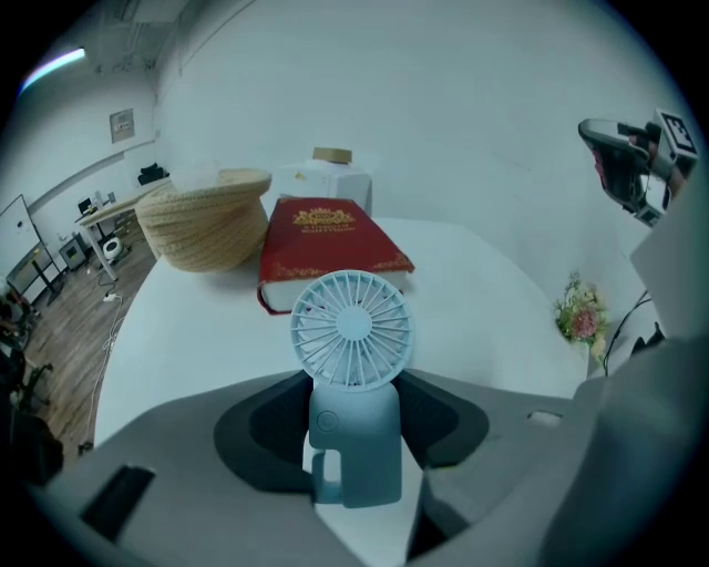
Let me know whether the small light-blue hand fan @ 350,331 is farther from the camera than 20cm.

No

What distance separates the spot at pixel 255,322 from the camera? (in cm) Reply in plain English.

Seen from the camera, the spot at pixel 255,322 lies at a depth of 17.8cm.

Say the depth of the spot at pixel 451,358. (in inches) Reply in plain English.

The distance between the lens and the spot at pixel 451,358 is 7.3in.

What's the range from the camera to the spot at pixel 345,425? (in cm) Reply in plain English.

From the lens, the spot at pixel 345,425 is about 7.4cm away.

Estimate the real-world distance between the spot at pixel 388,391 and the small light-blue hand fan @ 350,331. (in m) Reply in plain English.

The segment joining the spot at pixel 388,391 and the small light-blue hand fan @ 350,331 has a length of 0.039m.

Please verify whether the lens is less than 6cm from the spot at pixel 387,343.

No

